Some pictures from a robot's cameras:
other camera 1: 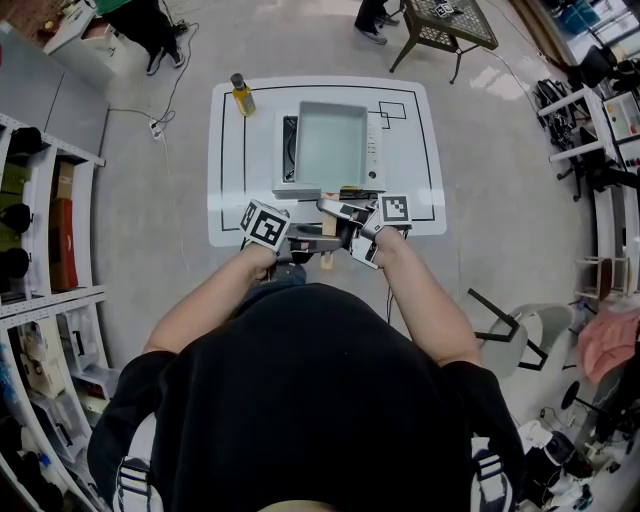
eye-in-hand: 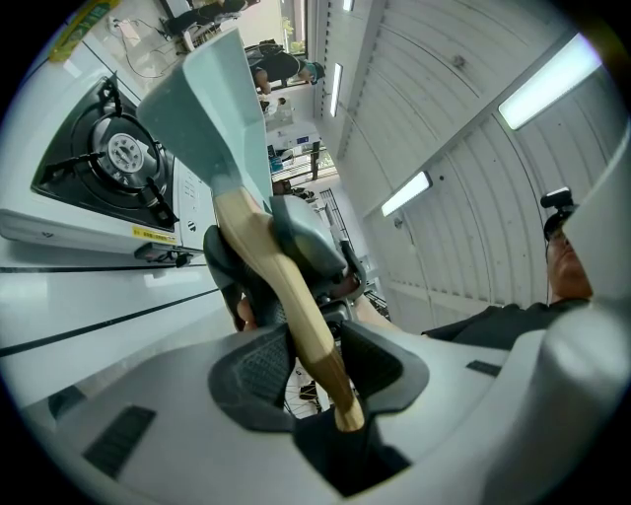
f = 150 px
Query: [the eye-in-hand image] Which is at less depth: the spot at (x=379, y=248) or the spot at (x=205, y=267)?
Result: The spot at (x=205, y=267)
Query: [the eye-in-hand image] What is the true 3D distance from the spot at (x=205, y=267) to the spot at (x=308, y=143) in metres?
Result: 4.61 meters
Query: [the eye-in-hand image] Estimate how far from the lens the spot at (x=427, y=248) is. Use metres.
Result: 2.10 meters
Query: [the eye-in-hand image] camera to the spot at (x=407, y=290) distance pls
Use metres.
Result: 2.88 meters
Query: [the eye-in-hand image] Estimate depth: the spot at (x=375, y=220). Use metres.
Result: 3.41 meters
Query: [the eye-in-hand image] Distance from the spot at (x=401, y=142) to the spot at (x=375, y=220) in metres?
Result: 1.91 meters
